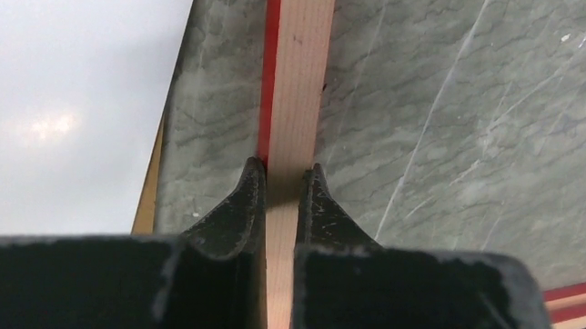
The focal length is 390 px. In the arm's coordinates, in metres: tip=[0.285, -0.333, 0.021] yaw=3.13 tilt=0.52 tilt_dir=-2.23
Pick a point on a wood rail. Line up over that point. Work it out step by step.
Wood rail: pixel (306, 38)
Spot straight below the gripper: (286, 157)
Error right in the image ≈ 0.001 m
Error up in the image ≈ 0.053 m
Image right, in the arm's axes = (cos(yaw), sin(yaw)) = (cos(3.13), sin(3.13)) = (-1.000, 0.012)
Image up, in the arm's axes = (-sin(yaw), cos(yaw)) = (-0.012, -1.000)
Move = error right × image right + error up × image up = 0.001 × (-1.000, 0.012) + 0.053 × (-0.012, -1.000) = (-0.002, -0.053) m
Target = tip + move = (0.285, -0.333) + (-0.002, -0.053) = (0.283, -0.386) m
Length of the move = √((-0.002)² + (-0.053)²) = 0.053 m
Lined up to begin with (within 0.02 m)? 0.053 ≥ 0.02, so no
